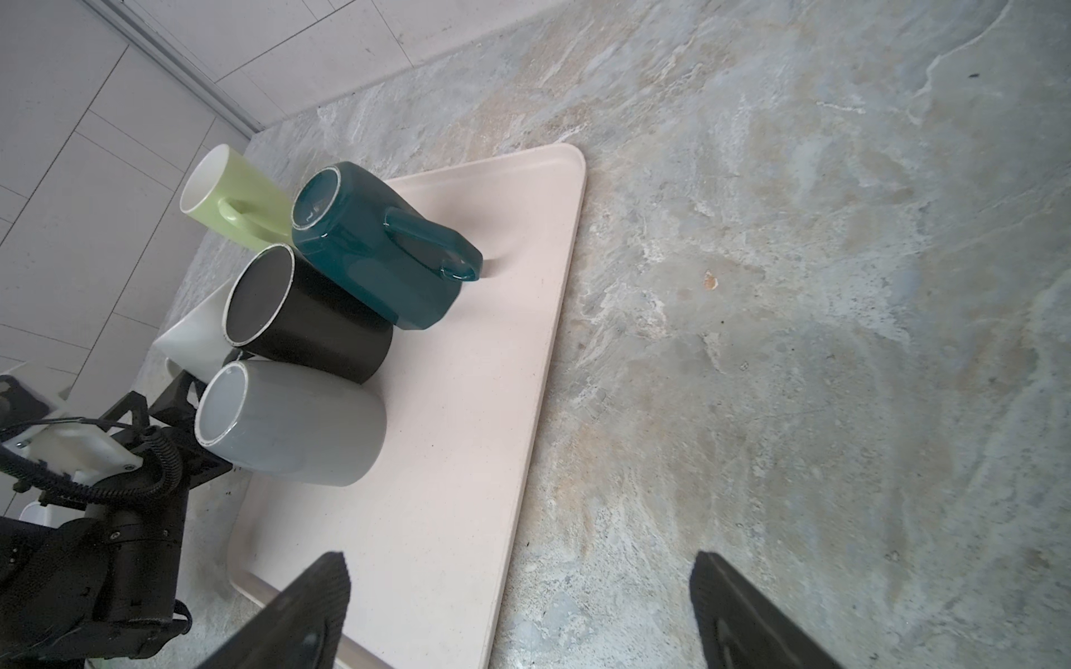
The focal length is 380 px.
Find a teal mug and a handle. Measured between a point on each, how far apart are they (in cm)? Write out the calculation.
Teal mug: at (399, 261), depth ≈ 27.7 cm
Handle: at (452, 240), depth ≈ 26.8 cm
Gap in the image plane ≈ 4.2 cm
Depth gap = 27.7 - 26.8 = 0.9 cm
Total distance = sqrt(gap in the image plane^2 + depth gap^2) = sqrt(4.2^2 + 0.9^2) = 4.3 cm
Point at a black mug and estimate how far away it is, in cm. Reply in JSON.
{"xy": [292, 319], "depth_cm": 27.2}
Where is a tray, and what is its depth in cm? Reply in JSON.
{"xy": [421, 526], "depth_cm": 26.9}
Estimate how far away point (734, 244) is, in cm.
23.9
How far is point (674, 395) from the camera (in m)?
0.225
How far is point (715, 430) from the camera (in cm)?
20.9
